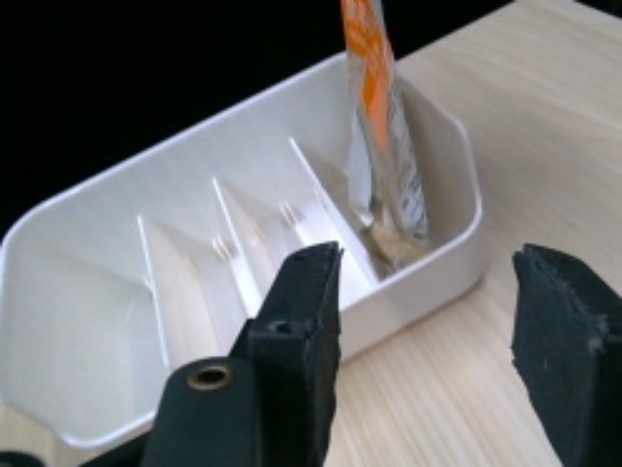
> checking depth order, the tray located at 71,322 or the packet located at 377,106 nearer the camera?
The packet
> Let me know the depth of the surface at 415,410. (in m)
0.26 meters
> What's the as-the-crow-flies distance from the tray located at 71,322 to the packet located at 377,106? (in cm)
21 centimeters
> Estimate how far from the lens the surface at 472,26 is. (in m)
0.49 meters
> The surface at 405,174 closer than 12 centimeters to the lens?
Nope
